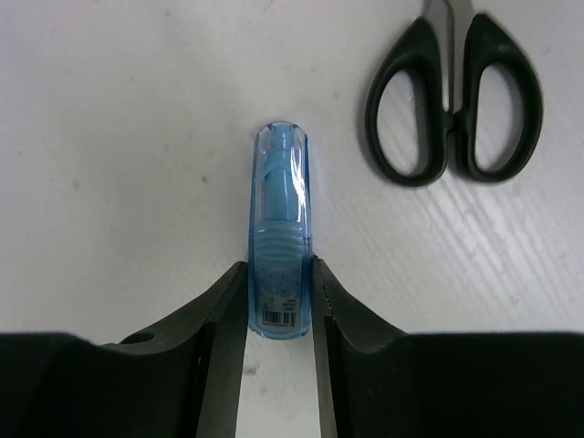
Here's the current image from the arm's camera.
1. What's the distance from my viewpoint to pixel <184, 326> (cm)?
Somewhere near 8.1 cm.
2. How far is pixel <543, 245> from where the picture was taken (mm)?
That's 144 mm.
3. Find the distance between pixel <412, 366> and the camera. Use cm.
It's 3.1 cm away.
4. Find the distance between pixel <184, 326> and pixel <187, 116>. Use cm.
I get 9.3 cm.
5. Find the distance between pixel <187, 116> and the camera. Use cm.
I'd say 14.5 cm.
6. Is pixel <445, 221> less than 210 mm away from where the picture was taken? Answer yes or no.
Yes.
